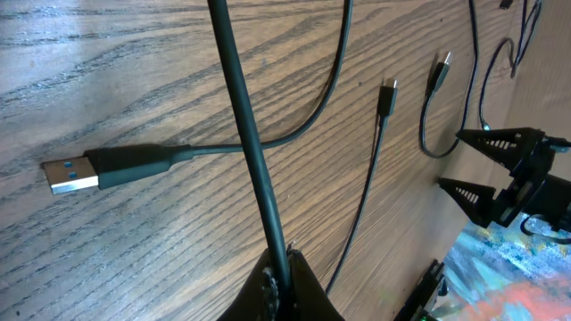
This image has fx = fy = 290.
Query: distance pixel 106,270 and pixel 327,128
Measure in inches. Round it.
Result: 6 inches
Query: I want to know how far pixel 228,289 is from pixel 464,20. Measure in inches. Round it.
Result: 15 inches
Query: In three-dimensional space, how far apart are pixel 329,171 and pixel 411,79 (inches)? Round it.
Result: 5 inches
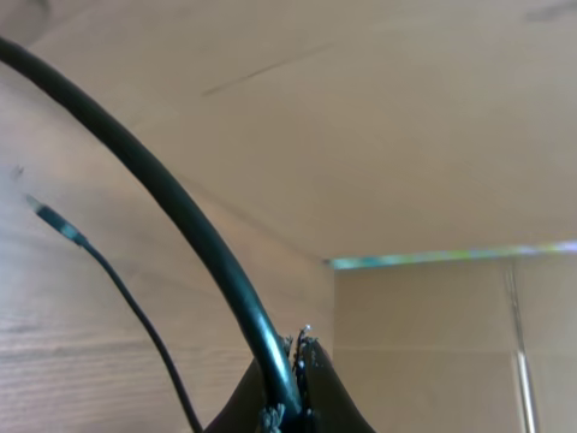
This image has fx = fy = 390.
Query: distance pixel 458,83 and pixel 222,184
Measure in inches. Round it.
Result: 16 inches
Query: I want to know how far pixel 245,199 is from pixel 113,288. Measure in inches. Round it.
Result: 11 inches
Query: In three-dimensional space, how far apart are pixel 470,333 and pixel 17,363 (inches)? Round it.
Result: 34 inches
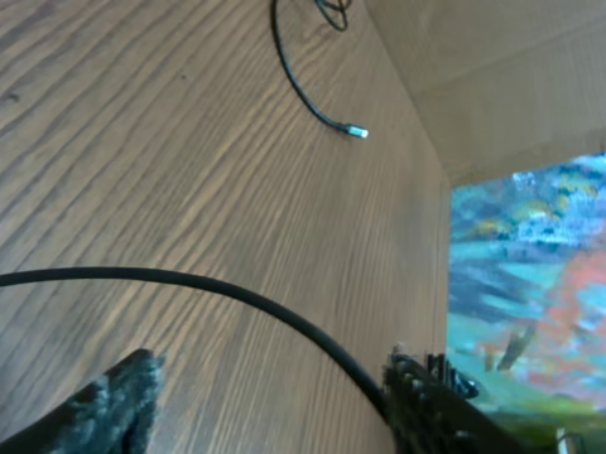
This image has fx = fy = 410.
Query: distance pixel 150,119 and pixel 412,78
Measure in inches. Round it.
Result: 22 inches
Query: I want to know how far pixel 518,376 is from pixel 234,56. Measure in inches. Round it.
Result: 50 inches
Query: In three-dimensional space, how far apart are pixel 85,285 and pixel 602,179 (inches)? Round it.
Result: 33 inches
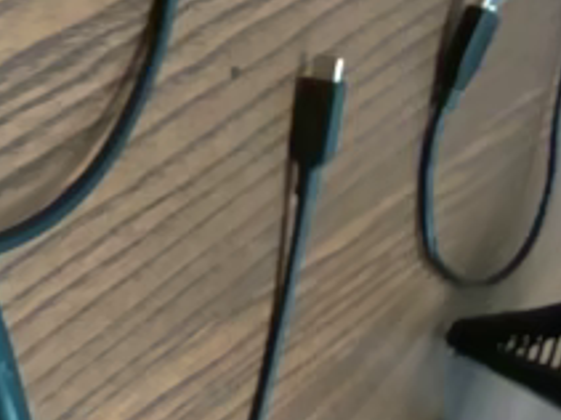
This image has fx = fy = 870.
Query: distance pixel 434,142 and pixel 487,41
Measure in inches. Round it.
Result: 2 inches
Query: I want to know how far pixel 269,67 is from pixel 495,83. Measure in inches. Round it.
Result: 8 inches
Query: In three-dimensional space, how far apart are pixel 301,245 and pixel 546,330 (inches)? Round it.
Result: 7 inches
